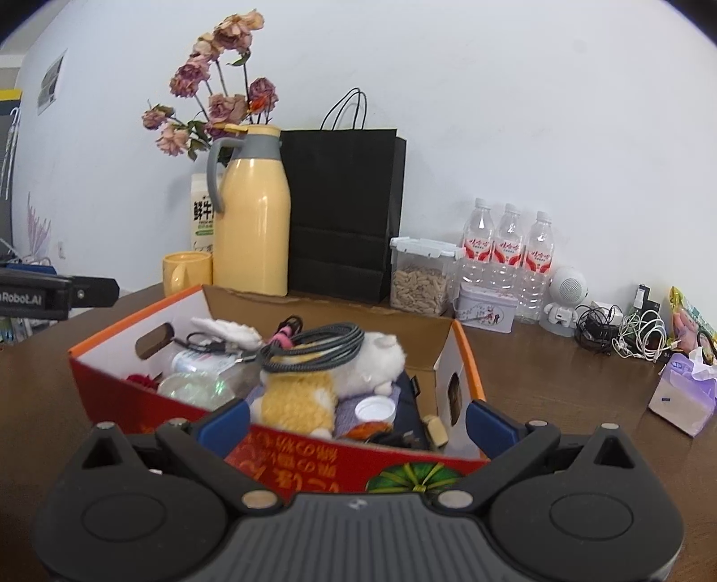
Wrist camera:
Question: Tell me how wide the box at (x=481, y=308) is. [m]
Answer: 0.070 metres

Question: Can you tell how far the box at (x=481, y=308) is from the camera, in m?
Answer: 0.548 metres

